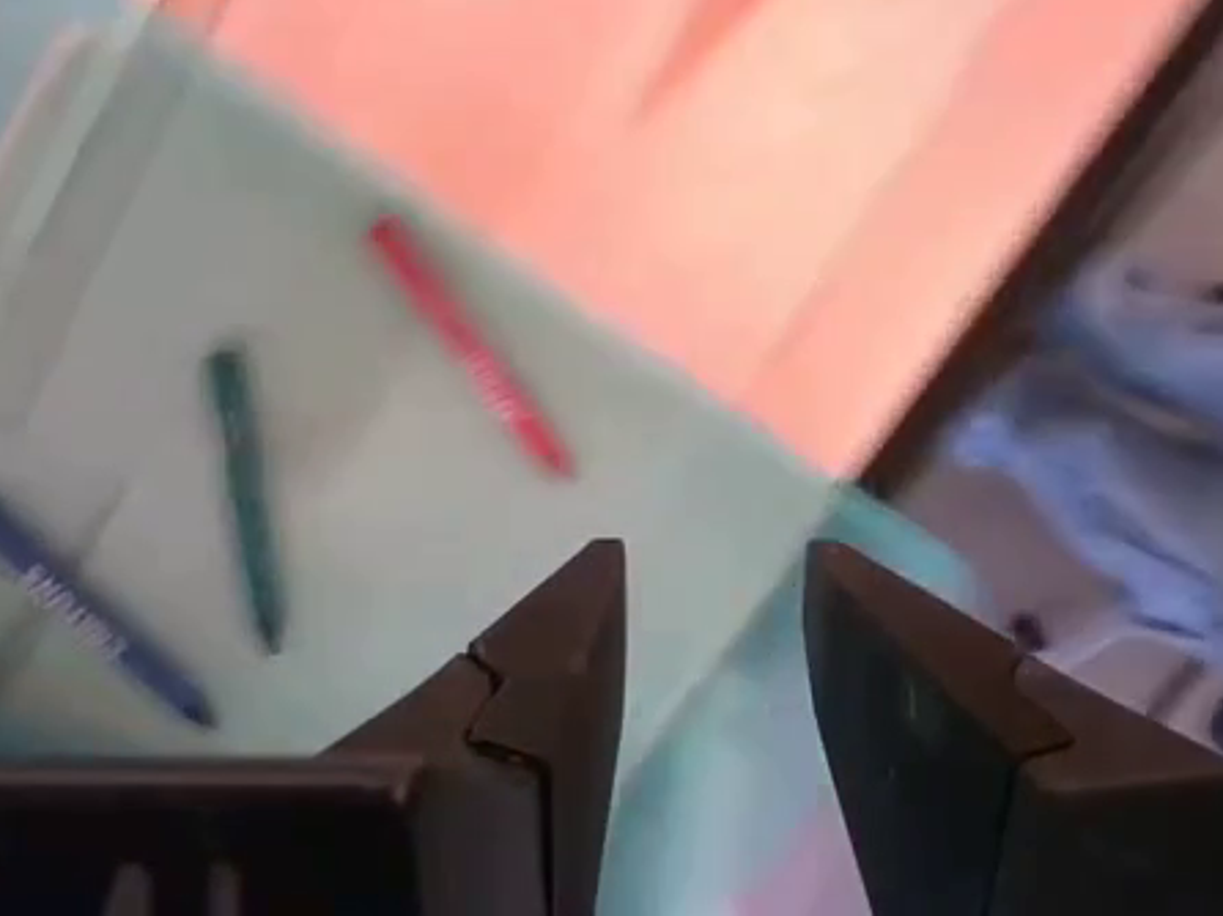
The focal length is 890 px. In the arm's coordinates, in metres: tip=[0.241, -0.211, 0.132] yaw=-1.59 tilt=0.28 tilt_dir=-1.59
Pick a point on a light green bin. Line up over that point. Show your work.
Light green bin: pixel (135, 341)
Where the gripper would land: (535, 321)
Error right in the picture ≈ -0.101 m
Error up in the picture ≈ 0.003 m
Picture right, in the arm's axes = (cos(yaw), sin(yaw)) = (cos(-1.59), sin(-1.59)) = (-0.019, -1.000)
Picture up, in the arm's axes = (-sin(yaw), cos(yaw)) = (1.000, -0.019)
Move = error right × picture right + error up × picture up = -0.101 × (-0.019, -1.000) + 0.003 × (1.000, -0.019) = (0.005, 0.101) m
New position = tip + move = (0.241, -0.211) + (0.005, 0.101) = (0.246, -0.110) m
Length of the move = √(0.005² + 0.101²) = 0.101 m
Lined up before moving (within 0.02 m)? 0.101 ≥ 0.02, so no
